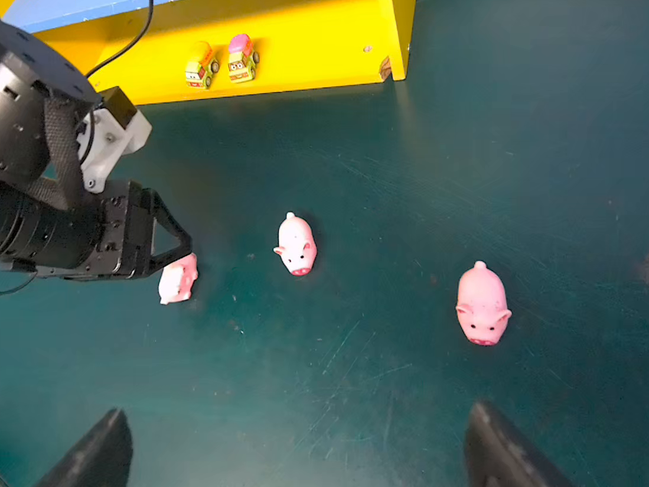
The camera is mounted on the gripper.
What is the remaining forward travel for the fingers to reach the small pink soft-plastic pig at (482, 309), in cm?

15.2 centimeters

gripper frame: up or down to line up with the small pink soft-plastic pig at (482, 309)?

down

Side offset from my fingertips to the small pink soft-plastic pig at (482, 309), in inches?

5.2 inches to the right

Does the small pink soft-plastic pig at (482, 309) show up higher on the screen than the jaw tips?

yes

